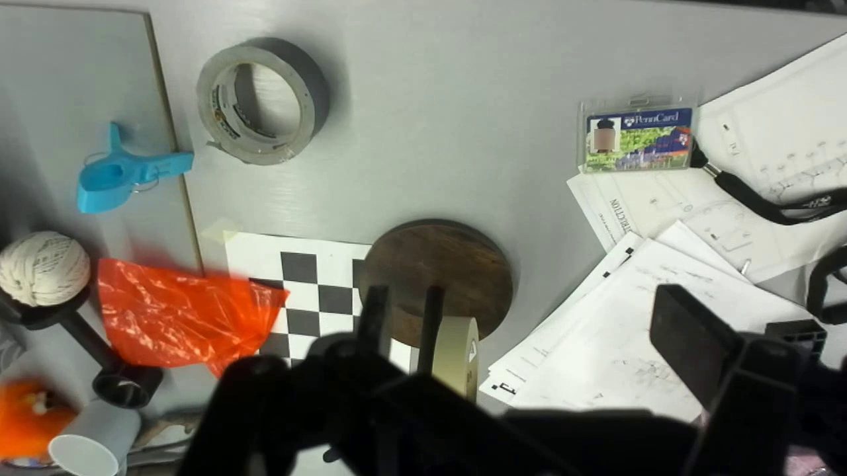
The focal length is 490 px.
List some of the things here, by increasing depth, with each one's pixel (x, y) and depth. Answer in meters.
- blue plastic clamp: [104, 184], 0.422 m
- white paper sheet: [783, 133], 0.427 m
- ID card: [662, 139], 0.428 m
- gray flat board: [465, 111], 0.447 m
- black lanyard: [818, 206], 0.451 m
- gray flat board: [65, 75], 0.469 m
- round dark wooden board: [475, 276], 0.513 m
- white string ball: [41, 268], 0.515 m
- black and white checkerboard: [321, 277], 0.555 m
- white paper sheet: [607, 358], 0.569 m
- orange plastic bag: [163, 318], 0.570 m
- white paper sheet: [507, 375], 0.602 m
- white plastic cup: [99, 440], 0.627 m

